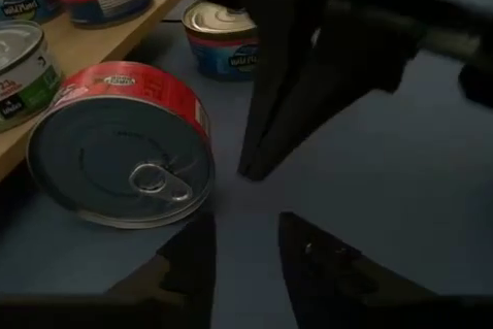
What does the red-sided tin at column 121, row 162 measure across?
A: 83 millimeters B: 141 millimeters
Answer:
A
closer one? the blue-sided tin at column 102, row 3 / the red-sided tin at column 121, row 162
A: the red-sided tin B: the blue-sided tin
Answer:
A
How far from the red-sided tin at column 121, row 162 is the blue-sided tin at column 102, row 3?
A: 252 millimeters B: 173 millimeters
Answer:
B
